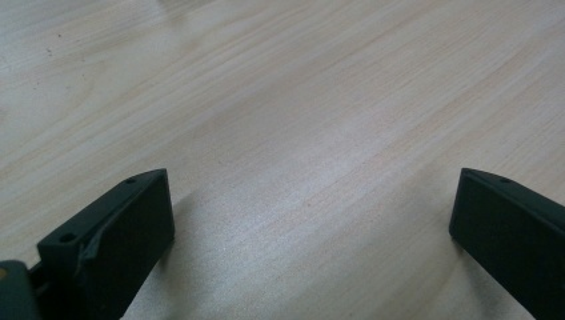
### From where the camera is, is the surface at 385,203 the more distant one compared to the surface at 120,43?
No

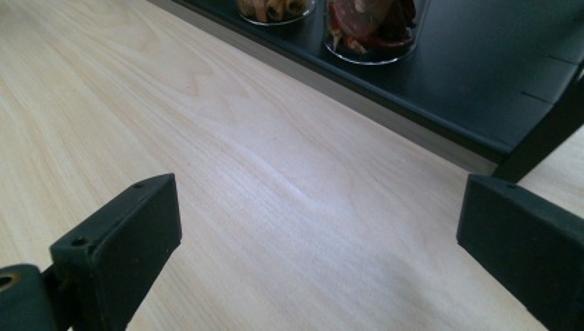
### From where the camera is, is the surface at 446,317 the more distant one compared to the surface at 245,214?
No

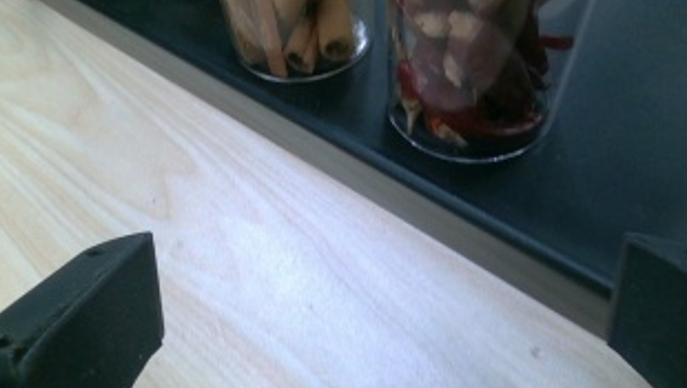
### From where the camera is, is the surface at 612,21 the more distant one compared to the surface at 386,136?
Yes

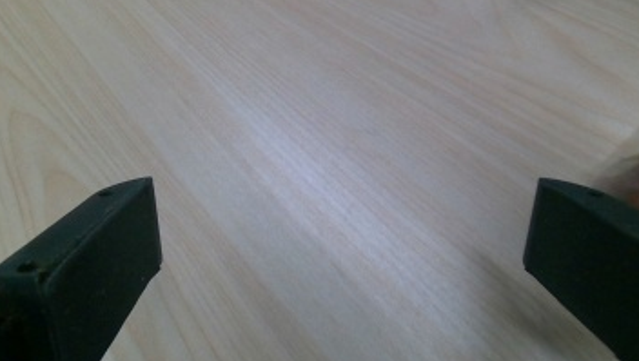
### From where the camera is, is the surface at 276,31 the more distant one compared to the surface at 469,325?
Yes

